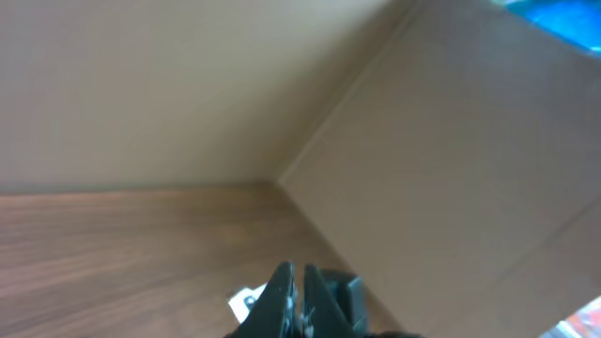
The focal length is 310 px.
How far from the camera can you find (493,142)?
2.423 feet

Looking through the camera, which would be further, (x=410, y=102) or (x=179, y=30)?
(x=410, y=102)

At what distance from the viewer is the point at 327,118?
0.97 metres

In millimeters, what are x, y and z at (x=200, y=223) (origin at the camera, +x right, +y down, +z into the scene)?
(-228, 122, 689)

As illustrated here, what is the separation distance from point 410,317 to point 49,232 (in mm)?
838

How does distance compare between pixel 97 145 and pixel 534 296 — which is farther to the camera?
pixel 534 296

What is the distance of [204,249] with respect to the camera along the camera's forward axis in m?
0.64

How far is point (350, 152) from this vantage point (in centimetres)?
93.1

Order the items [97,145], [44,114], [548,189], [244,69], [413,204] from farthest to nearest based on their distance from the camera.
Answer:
[413,204] > [548,189] > [244,69] > [97,145] > [44,114]

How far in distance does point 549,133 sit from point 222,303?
2.597 ft

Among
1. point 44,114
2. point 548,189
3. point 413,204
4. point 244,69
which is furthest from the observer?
point 413,204

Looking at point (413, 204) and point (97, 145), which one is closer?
point (97, 145)

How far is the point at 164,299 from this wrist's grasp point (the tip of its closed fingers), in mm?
500

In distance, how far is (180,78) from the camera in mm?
548

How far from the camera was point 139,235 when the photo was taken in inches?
22.40

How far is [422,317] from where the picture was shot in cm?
81.1

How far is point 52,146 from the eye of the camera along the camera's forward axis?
0.48 m

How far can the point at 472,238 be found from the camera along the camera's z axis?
0.76m

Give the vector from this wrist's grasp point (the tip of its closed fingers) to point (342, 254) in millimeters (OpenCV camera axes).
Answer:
(127, 227, 841)

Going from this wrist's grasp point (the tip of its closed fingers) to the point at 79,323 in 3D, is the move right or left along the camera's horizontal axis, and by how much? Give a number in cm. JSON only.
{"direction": "left", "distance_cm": 29.9}

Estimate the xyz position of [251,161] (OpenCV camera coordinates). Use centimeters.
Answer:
(-14.4, -2.3, 87.7)

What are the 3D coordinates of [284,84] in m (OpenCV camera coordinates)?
(-0.042, -0.209, 0.740)

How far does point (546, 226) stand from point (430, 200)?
25.0 cm

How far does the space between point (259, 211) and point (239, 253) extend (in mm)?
190

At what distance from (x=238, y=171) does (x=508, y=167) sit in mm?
690

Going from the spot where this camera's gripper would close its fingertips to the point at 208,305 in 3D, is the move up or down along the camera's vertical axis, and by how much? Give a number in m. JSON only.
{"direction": "down", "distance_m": 0.209}

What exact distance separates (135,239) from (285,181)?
1.849ft
